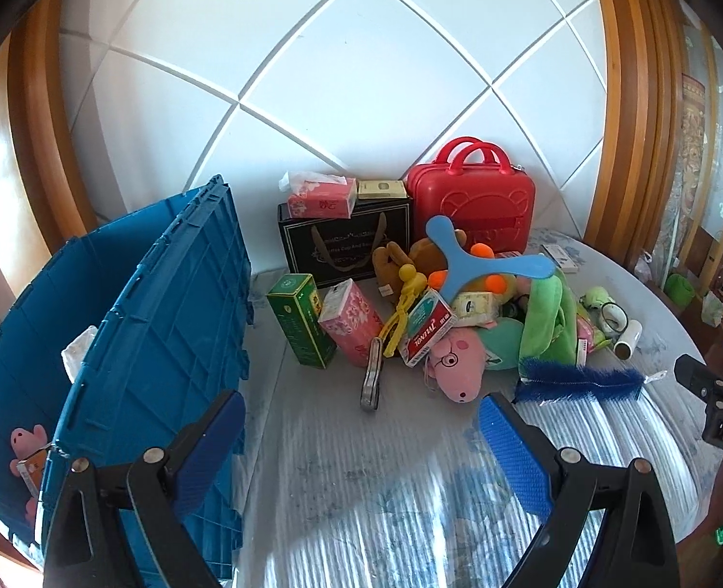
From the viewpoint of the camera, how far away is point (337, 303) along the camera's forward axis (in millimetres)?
437

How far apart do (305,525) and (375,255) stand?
1.523 ft

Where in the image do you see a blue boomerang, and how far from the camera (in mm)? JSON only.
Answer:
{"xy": [481, 267], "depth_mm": 445}

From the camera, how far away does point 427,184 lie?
0.541 m

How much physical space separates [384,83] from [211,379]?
642 millimetres

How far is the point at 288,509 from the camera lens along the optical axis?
31.0cm

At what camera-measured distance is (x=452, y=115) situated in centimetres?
59.8

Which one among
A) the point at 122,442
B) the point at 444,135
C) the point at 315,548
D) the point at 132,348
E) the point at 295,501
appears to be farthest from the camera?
the point at 444,135

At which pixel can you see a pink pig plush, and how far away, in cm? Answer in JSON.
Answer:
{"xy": [459, 364], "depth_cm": 40.1}

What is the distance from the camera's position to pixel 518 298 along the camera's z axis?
0.443 meters

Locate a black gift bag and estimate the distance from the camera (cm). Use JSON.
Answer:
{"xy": [346, 238], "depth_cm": 58.5}

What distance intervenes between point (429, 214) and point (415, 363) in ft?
0.976

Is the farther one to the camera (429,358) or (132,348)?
(429,358)

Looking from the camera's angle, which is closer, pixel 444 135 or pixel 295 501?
pixel 295 501

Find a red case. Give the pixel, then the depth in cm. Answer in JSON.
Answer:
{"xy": [472, 199], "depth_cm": 55.1}

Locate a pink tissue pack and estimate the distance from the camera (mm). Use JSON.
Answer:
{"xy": [353, 323], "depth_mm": 436}

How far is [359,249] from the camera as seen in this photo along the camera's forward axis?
607 mm

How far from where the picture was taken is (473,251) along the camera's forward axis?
47.9cm

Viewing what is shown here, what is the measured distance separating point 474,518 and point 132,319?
42.8cm

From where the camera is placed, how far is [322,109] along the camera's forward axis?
1.776 feet

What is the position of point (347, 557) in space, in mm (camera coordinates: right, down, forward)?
(-17, 318, 256)

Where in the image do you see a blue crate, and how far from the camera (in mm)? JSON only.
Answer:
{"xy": [157, 330], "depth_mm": 205}

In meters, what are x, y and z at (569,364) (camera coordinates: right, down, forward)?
(0.339, 0.110, 0.388)
